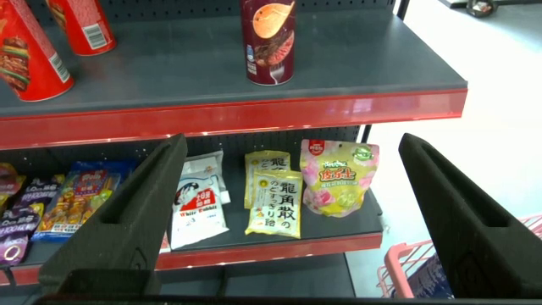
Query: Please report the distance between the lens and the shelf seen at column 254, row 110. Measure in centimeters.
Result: About 35.7 centimeters.
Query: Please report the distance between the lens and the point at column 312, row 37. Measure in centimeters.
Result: About 47.8 centimeters.
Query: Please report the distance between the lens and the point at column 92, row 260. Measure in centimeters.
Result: About 6.4 centimeters.
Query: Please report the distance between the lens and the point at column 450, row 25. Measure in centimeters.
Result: About 263.0 centimeters.
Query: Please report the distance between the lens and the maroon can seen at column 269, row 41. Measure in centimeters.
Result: About 32.9 centimeters.
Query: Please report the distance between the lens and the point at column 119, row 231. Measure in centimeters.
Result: About 7.3 centimeters.
